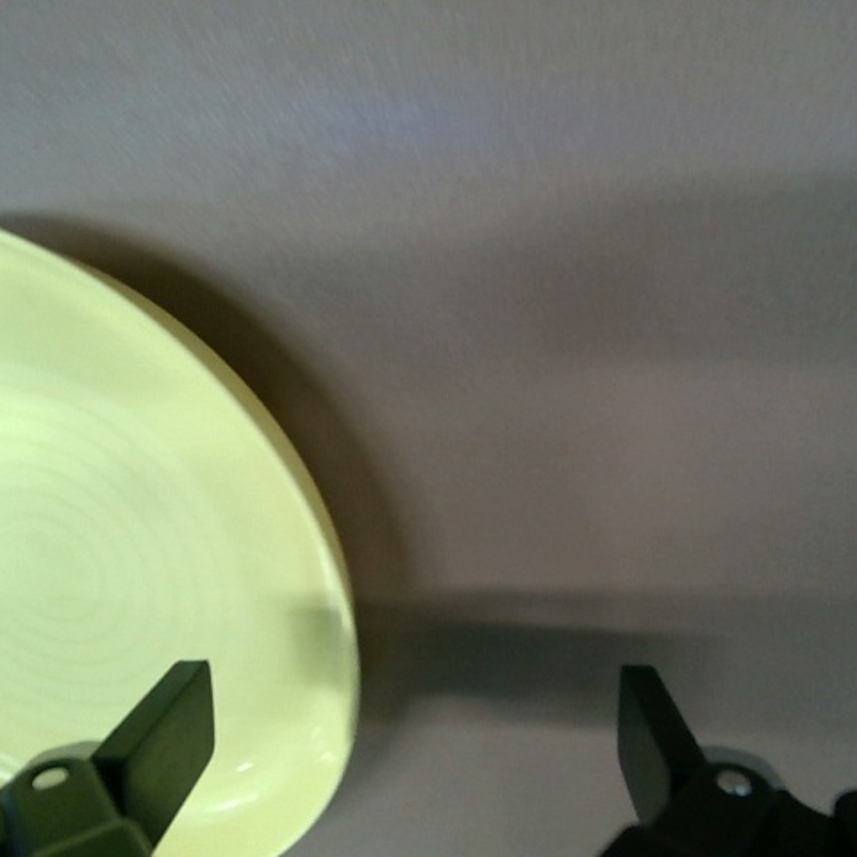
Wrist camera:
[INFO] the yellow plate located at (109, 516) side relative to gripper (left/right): left
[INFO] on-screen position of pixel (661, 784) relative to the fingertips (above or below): below
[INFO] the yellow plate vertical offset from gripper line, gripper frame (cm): up 3.8
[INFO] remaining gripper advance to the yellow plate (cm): 0.8
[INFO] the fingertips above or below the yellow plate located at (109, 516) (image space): below
